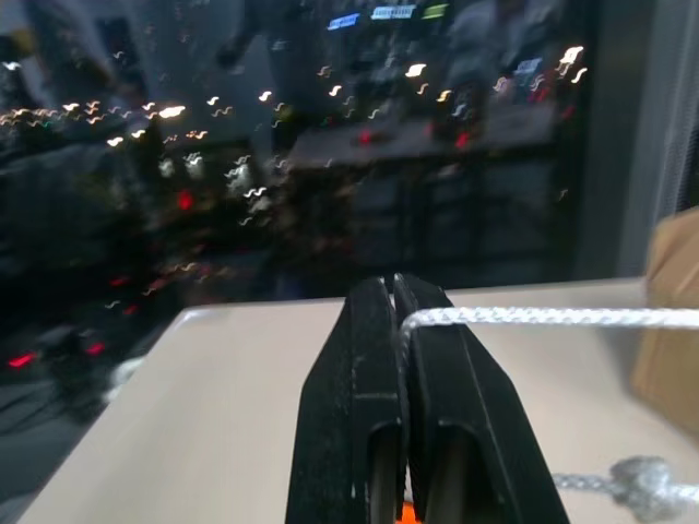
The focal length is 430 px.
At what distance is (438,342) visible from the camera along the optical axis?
70 mm

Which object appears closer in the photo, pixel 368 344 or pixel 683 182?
pixel 368 344

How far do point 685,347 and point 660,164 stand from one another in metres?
0.651

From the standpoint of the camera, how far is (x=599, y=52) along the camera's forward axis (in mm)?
891

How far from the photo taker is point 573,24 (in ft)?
3.094

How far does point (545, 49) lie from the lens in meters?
0.988

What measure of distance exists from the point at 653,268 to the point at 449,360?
0.326 meters

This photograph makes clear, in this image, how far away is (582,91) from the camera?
97.1 cm

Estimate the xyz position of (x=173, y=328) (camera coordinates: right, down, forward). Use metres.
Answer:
(-0.250, 0.091, 0.608)

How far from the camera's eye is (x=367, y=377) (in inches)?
2.51

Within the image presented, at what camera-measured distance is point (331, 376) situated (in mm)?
68

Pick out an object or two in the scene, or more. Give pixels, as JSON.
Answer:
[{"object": "cord", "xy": [524, 317]}]

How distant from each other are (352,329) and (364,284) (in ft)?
0.054

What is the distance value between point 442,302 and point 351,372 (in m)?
0.024

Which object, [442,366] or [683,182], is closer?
[442,366]

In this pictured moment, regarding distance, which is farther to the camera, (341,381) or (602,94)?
(602,94)

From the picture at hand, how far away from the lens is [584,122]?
0.969 m

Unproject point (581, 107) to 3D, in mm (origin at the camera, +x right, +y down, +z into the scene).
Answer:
(543, -367, 997)
